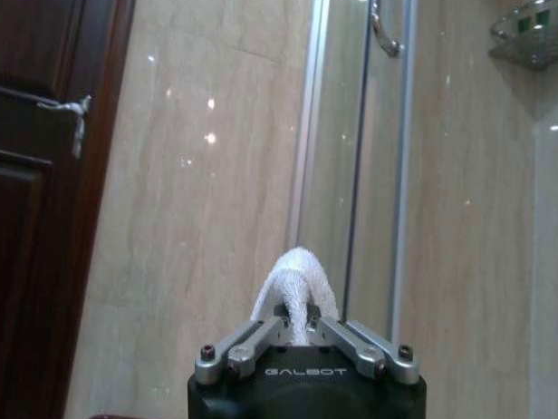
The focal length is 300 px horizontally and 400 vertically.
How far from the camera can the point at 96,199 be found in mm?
754

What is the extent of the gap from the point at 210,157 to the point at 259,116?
0.172 metres

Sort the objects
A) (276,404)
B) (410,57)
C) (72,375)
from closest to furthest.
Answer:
(276,404)
(410,57)
(72,375)

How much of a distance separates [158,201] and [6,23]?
610 mm

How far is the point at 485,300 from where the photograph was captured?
954 mm

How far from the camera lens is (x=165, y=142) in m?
0.819

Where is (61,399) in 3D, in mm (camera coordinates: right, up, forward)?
(-523, -342, 695)

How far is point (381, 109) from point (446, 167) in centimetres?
63.8

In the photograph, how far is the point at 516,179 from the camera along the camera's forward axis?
1024 millimetres

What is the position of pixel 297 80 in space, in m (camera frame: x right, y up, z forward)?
(0.057, 0.299, 0.910)

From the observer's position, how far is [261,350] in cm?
14.4

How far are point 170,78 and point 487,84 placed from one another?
1.074m

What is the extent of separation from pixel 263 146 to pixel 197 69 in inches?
9.97

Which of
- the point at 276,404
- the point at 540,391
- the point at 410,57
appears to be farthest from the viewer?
the point at 540,391

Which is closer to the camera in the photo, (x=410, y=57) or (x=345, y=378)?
(x=345, y=378)

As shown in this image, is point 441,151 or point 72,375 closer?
point 72,375

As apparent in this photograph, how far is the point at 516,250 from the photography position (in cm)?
99.1

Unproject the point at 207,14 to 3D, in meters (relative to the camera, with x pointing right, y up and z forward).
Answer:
(-0.212, 0.434, 0.878)

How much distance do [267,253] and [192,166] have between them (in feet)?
0.921

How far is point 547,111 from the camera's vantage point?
3.352 ft

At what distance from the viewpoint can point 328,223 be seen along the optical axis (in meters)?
0.856

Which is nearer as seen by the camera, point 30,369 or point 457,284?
point 30,369

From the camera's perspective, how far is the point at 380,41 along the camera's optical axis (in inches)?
19.15
